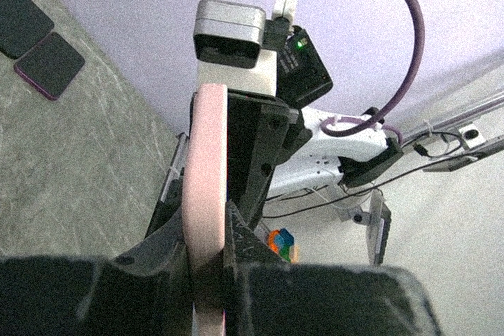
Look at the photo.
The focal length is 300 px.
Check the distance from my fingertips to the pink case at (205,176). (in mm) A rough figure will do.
61 millimetres

